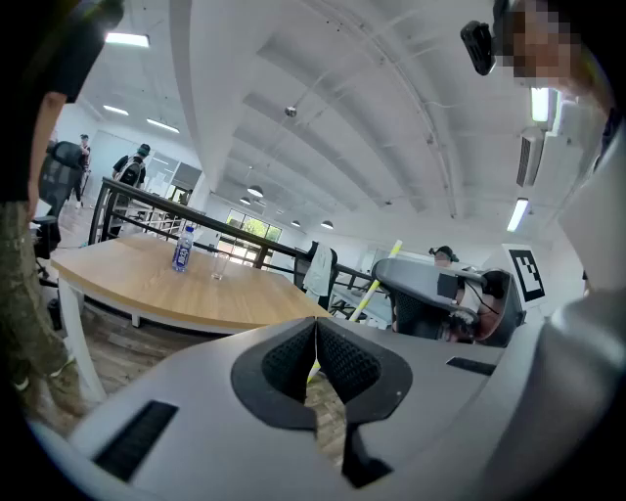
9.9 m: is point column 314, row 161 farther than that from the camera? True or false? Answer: false
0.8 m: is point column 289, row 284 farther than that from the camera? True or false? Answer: true
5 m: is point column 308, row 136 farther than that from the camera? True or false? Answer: false
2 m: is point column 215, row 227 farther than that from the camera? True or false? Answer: false
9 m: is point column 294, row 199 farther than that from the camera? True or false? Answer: false
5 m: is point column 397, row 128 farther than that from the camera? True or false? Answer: false
